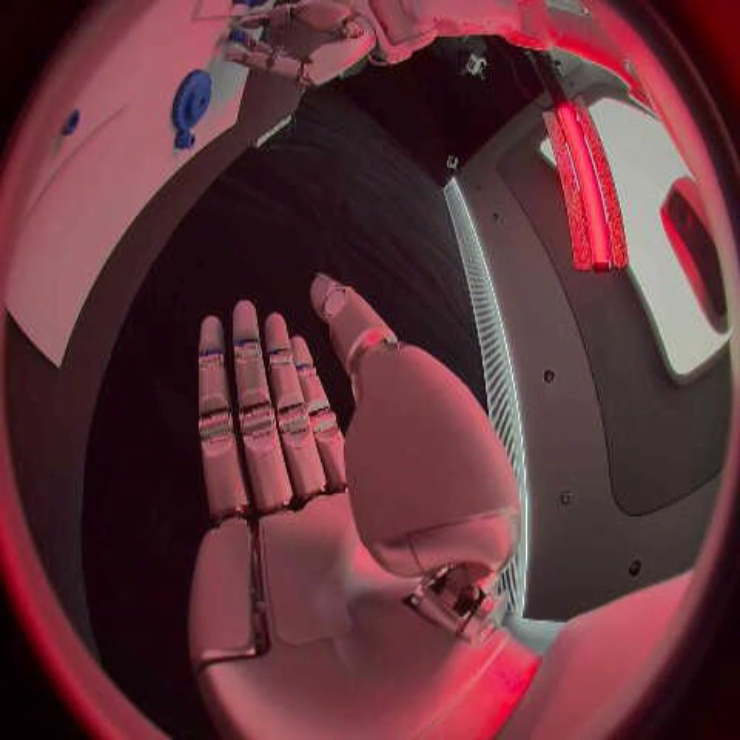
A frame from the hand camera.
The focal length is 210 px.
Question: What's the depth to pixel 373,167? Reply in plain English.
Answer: The range from the camera to pixel 373,167 is 132.1 cm.

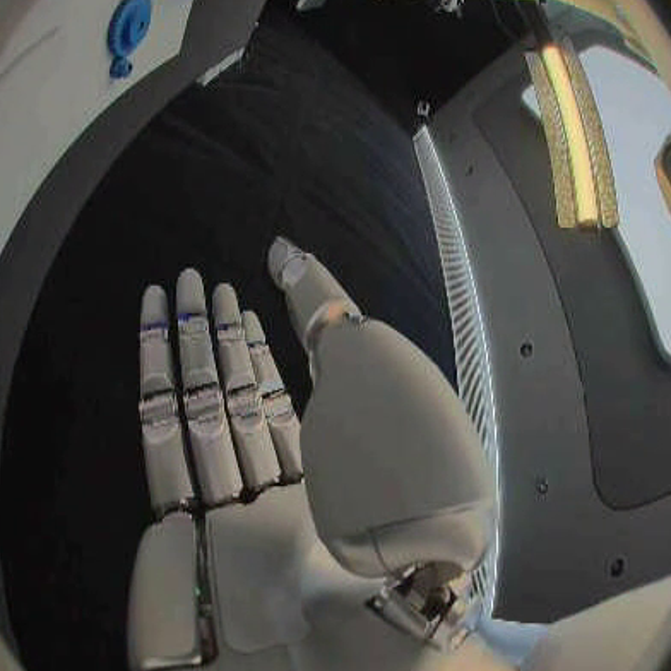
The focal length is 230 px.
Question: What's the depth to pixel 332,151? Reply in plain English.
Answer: The range from the camera to pixel 332,151 is 116.9 cm.

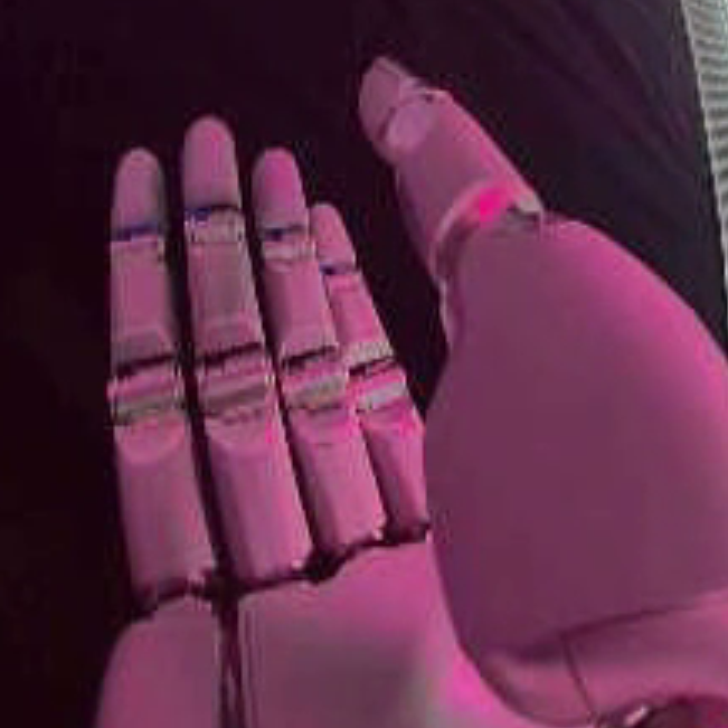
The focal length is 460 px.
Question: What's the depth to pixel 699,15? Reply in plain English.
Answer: The range from the camera to pixel 699,15 is 129.2 cm.

